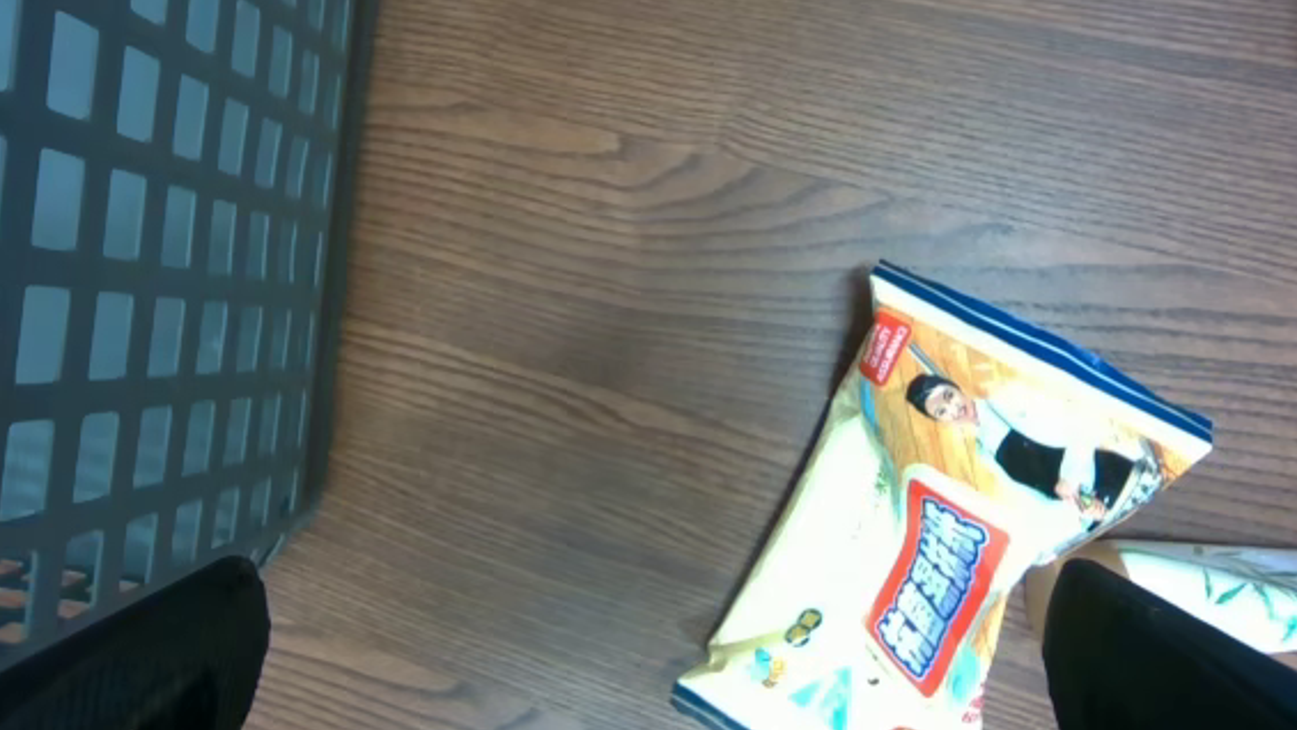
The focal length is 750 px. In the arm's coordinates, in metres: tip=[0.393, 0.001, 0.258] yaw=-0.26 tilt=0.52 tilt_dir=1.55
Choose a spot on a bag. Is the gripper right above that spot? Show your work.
Bag: at (995, 446)
Where the gripper would land: (714, 432)
Error right in the image ≈ 0.109 m
Error up in the image ≈ 0.001 m
Image right, in the arm's axes = (cos(yaw), sin(yaw)) = (cos(-0.26), sin(-0.26)) = (0.966, -0.257)
Image up, in the arm's axes = (-sin(yaw), cos(yaw)) = (0.257, 0.966)
Move = error right * image right + error up * image up = 0.109 * (0.966, -0.257) + 0.001 * (0.257, 0.966) = (0.106, -0.027) m
New position = tip + move = (0.393, 0.001) + (0.106, -0.027) = (0.499, -0.026) m
Distance to move = sqrt(0.106^2 + (-0.027)^2) = 0.109 m
Lined up (within 0.02 m)? 0.109 >= 0.02, so no
